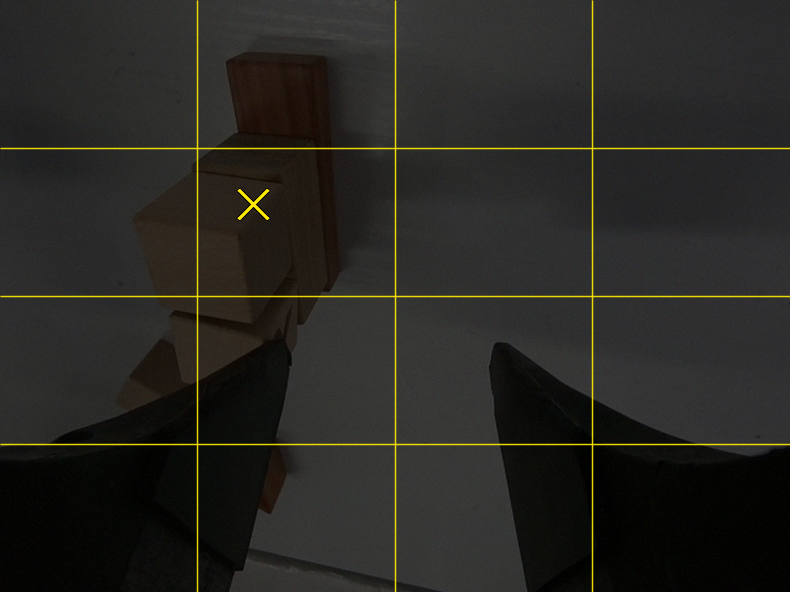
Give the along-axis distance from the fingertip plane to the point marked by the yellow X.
2.0 cm

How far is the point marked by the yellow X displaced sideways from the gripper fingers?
3.6 cm left

